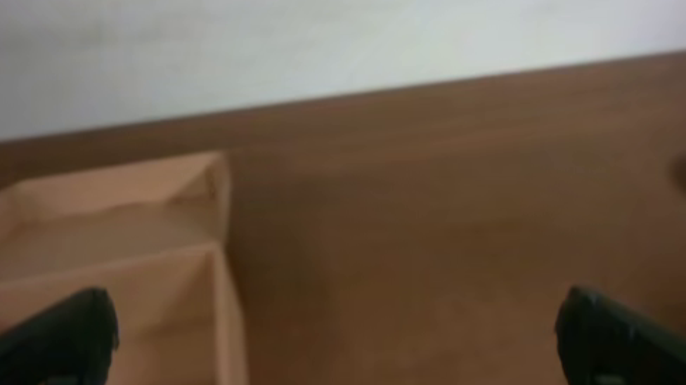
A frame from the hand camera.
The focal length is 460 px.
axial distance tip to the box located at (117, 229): 260 mm
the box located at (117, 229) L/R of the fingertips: left
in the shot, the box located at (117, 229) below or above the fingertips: above
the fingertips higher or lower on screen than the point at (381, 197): lower
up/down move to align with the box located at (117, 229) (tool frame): down by 171 mm
